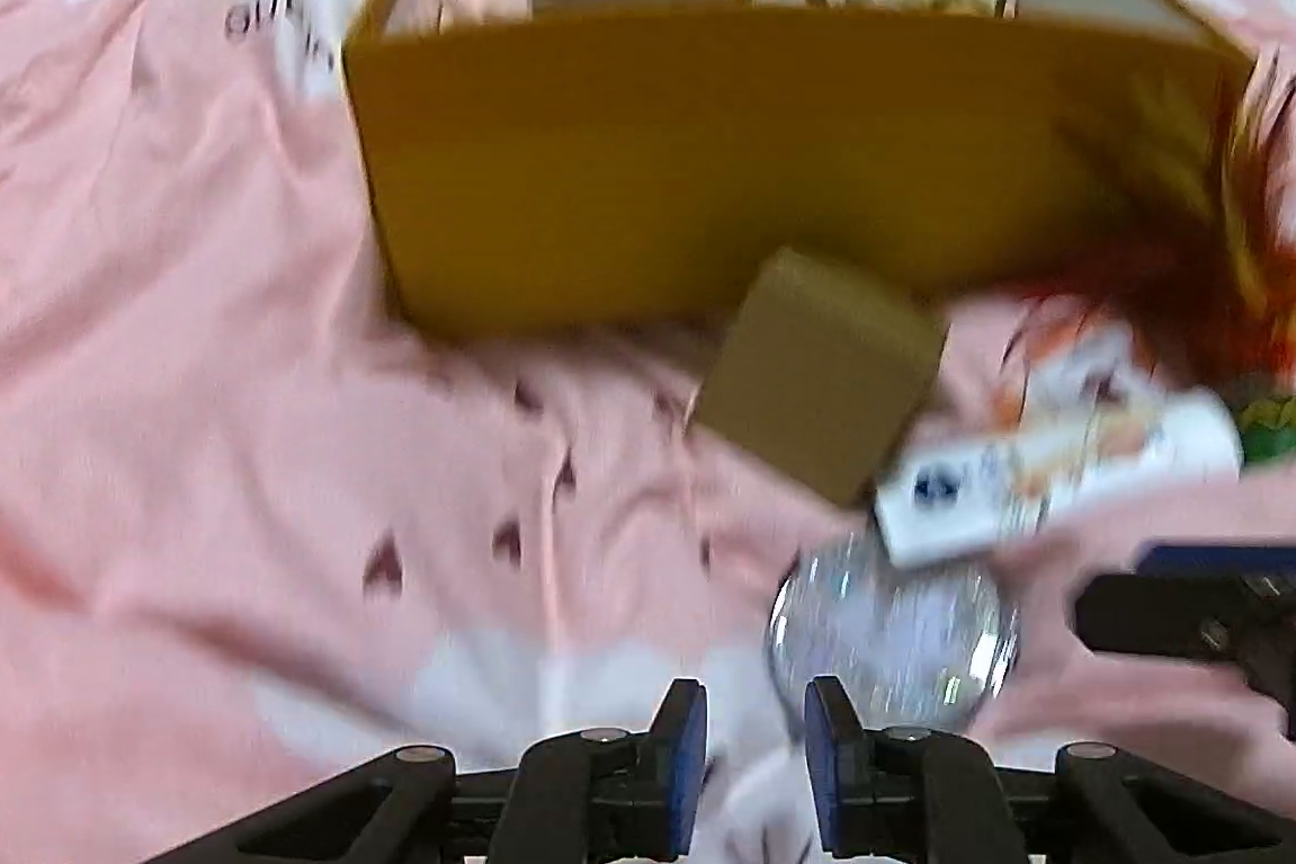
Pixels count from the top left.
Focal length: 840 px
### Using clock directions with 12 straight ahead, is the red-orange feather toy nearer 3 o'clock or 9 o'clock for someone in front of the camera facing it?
9 o'clock

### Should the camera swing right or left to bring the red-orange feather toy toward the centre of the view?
right

